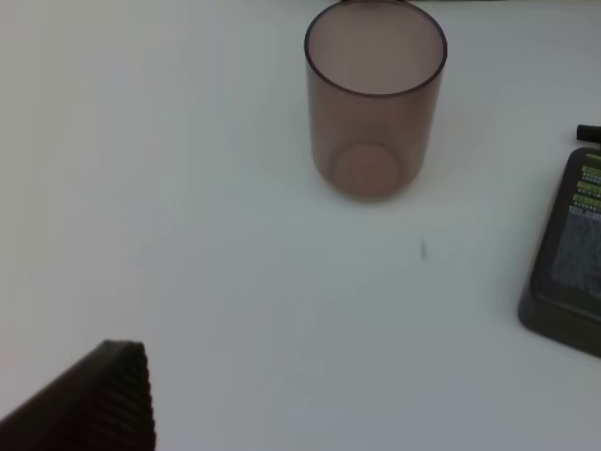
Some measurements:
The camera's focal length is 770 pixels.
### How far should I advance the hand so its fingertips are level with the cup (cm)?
Approximately 30.4 cm.

